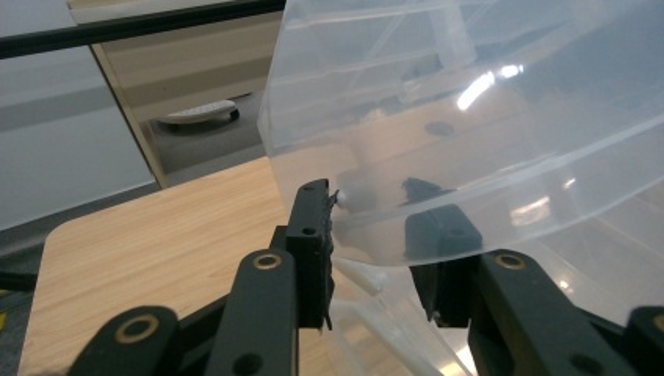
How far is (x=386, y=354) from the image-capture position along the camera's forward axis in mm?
267

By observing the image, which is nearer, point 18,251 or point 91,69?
point 91,69

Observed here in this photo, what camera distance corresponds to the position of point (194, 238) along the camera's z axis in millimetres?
385

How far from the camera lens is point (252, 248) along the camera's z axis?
36.8cm

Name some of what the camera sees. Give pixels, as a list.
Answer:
- clear wall [484,118]

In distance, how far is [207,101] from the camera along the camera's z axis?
4.461ft

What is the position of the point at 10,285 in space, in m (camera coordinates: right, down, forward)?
(-0.978, 0.299, 1.025)

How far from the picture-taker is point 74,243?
391mm

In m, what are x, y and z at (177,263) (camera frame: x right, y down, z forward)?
(-0.164, 0.081, 0.358)

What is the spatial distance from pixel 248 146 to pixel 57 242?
133.2 cm

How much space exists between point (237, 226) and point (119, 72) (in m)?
1.091

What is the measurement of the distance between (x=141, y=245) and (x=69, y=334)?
0.350ft

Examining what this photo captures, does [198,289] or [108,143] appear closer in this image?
[198,289]

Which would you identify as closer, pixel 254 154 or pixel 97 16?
pixel 97 16

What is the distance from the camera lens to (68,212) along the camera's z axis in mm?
1286

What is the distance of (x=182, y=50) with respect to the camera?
122.8cm

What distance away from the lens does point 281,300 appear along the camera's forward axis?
6.1cm

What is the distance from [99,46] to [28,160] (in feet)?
1.508
